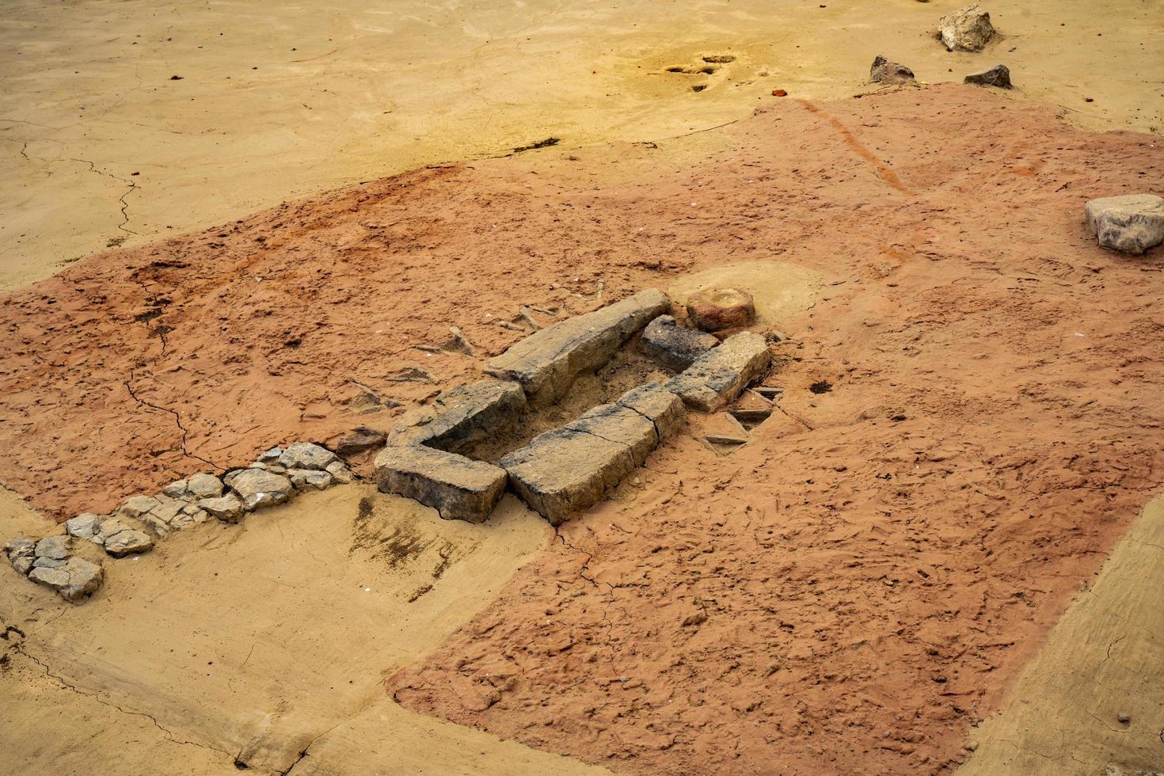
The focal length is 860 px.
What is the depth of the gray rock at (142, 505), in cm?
488.9
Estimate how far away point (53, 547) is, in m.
4.61
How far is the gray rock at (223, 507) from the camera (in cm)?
481.6
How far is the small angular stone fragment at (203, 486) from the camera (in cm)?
500.0
